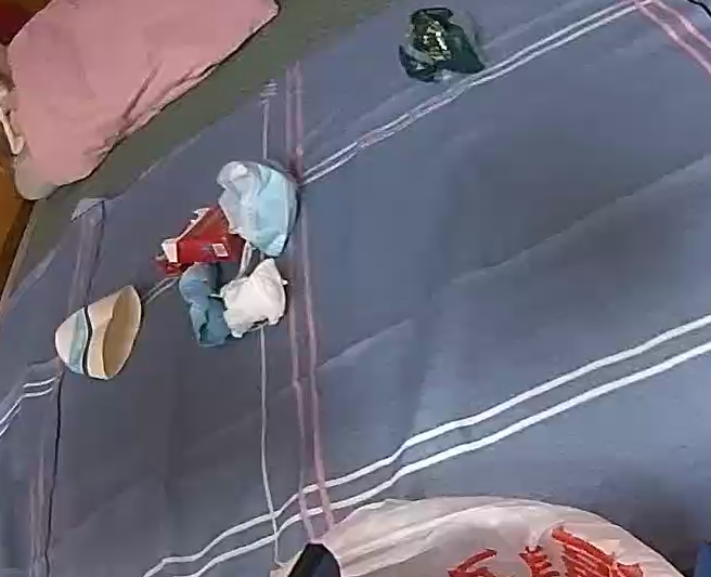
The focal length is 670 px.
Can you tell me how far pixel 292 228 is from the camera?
55.0 centimetres

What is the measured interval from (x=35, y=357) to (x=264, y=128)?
0.394 m

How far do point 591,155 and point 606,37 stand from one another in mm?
140

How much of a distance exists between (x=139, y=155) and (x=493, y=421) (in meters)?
0.815

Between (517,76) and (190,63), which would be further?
(190,63)

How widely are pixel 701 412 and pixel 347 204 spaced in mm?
327

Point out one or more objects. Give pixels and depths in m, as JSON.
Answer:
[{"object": "cup", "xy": [101, 331], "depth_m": 0.609}]

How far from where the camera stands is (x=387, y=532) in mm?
290

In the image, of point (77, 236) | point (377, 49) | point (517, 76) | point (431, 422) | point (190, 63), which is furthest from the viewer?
point (190, 63)

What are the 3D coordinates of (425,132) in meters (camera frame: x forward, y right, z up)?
(0.526, 0.052, 0.126)

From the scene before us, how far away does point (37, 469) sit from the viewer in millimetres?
617

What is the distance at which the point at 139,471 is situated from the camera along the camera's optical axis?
496mm

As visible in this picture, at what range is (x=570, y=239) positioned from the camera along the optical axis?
1.208 feet

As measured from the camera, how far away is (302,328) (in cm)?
46.9

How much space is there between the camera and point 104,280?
0.764m

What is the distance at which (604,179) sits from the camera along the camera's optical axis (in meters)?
0.382

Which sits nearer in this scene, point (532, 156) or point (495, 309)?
point (495, 309)

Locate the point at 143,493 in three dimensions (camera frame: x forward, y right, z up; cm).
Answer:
(47.7, -16.8, -14.7)
